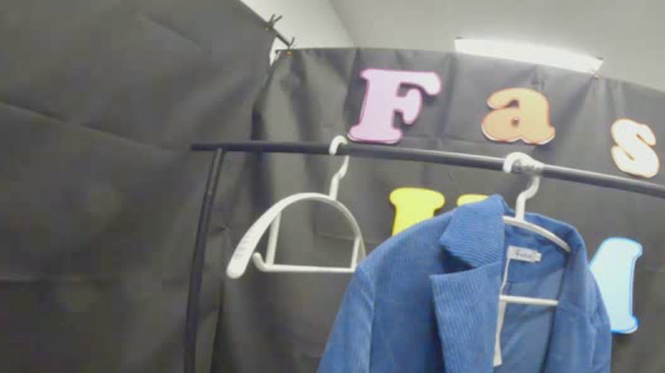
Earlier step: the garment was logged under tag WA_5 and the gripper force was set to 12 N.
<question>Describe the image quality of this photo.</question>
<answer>Slightly blurry and washed out</answer>
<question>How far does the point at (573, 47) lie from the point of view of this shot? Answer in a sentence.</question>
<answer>The point at (573, 47) lies at roughly 2552 mm from the camera.</answer>
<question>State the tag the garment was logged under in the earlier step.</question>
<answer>The garment was logged under tag WA_5.</answer>
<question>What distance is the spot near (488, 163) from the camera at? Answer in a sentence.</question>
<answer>The z-distance from the camera to the spot near (488, 163) is 463 mm.</answer>
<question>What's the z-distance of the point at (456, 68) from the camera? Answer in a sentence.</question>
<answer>Judging by eye, the point at (456, 68) is 1292 mm from the camera.</answer>
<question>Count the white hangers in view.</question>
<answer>Two</answer>
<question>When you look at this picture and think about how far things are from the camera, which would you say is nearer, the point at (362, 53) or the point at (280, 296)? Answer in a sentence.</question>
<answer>The point at (362, 53) and the point at (280, 296) differ in depth, and the closer of them is the point at (280, 296).</answer>
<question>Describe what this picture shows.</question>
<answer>A blue corduroy jacket and an empty white hanger hang from a dark clothes rack in front of a black backdrop with colorful letters.</answer>
